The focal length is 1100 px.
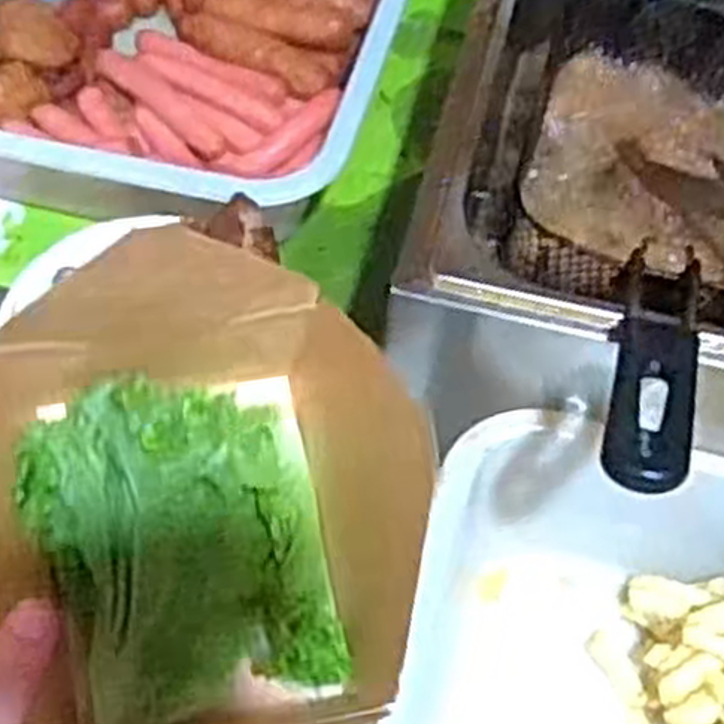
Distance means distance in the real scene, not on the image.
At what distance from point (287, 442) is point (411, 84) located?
420mm

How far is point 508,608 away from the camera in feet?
2.04

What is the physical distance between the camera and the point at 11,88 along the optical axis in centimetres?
75.7

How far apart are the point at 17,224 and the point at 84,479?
0.34m

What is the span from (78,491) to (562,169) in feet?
1.28

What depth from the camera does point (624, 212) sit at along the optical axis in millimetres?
695

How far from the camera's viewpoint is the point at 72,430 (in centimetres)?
48.2

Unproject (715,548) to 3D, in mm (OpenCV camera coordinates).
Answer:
(194, 104, 606)

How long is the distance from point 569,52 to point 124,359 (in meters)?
0.43

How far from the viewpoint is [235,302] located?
0.47 m

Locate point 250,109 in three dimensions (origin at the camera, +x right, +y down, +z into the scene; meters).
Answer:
(-0.075, -0.164, 0.754)

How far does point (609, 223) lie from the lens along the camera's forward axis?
2.269ft

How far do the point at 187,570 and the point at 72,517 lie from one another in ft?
0.18

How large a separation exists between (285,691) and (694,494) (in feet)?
0.84

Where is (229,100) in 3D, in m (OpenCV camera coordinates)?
(-0.090, -0.170, 0.757)

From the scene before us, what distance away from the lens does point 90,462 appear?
0.48 metres

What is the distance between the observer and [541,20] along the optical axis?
2.468 ft

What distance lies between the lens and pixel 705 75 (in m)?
0.76
